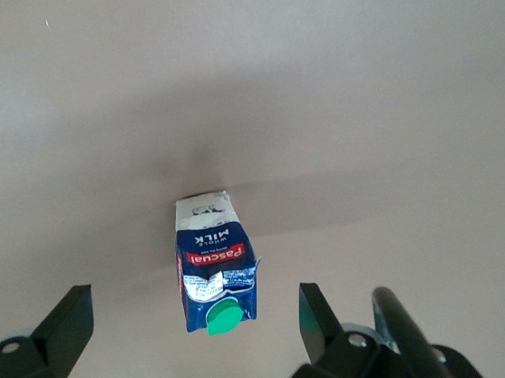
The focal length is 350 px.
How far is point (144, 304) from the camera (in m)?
0.550
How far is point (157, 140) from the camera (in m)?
0.474
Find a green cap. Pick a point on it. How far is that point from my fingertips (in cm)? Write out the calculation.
Where the fingertips would meet: pixel (195, 289), depth ≈ 16.4 cm
Green cap: pixel (226, 315), depth ≈ 31.5 cm
Forward = object depth − fingertip depth = 31.5 − 16.4 = 15.1 cm
Right of the fingertips ≈ 1.7 cm
Down from the fingertips ≈ 7.8 cm
Straight-line distance = √(forward² + right² + down²) = √(15.1² + 1.7² + 7.8²) = 17.1 cm
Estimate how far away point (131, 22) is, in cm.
43.2
